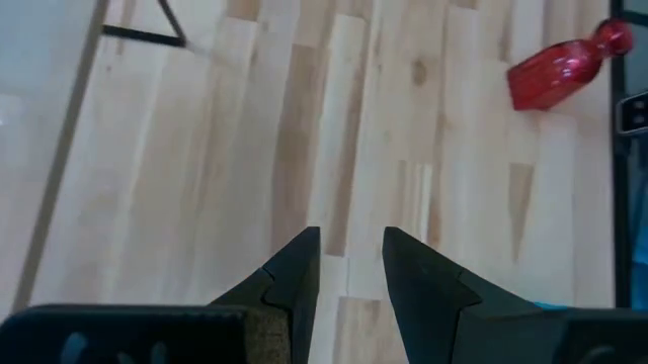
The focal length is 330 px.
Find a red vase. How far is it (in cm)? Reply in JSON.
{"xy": [550, 76], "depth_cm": 34.4}
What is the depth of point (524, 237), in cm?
37.1
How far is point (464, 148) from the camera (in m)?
0.38
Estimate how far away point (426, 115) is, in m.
0.38
